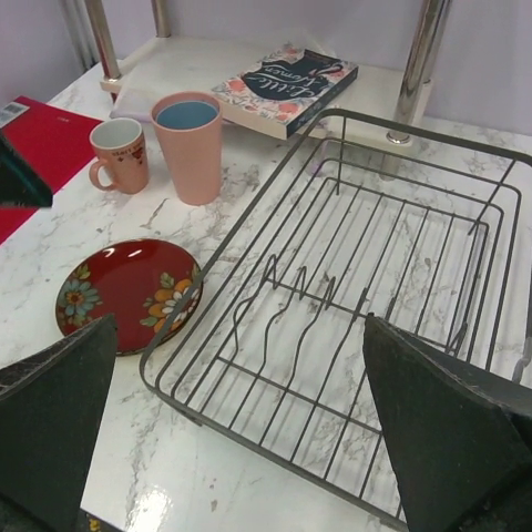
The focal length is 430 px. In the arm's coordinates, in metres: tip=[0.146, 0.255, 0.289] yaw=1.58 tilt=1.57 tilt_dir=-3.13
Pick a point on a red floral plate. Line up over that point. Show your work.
Red floral plate: at (136, 279)
Going straight down, the gripper lands at: (264, 505)
Gap right in the picture ~ -0.136 m
Gap up in the picture ~ 0.227 m
Picture right, in the arm's axes = (cos(yaw), sin(yaw)) = (cos(1.58), sin(1.58)) = (-0.009, 1.000)
Picture up, in the arm's axes = (-sin(yaw), cos(yaw)) = (-1.000, -0.009)
Move = gap right * picture right + gap up * picture up = -0.136 * (-0.009, 1.000) + 0.227 * (-1.000, -0.009) = (-0.226, -0.138) m
New position = tip + move = (0.146, 0.255) + (-0.226, -0.138) = (-0.080, 0.117) m
Distance to move = sqrt((-0.226)**2 + (-0.138)**2) = 0.265 m
Lined up before moving (within 0.02 m)? 0.265 >= 0.02, so no
